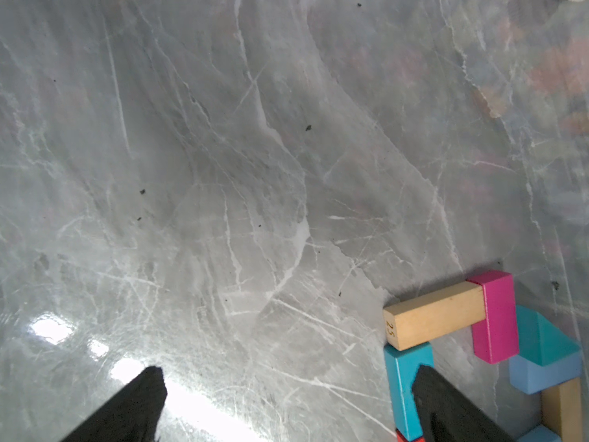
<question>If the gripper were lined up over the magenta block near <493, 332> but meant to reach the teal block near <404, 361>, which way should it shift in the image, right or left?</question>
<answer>Left</answer>
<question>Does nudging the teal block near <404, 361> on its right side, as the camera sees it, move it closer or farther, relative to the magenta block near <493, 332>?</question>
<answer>Farther</answer>
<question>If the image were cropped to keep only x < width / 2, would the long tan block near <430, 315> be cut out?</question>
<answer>Yes</answer>
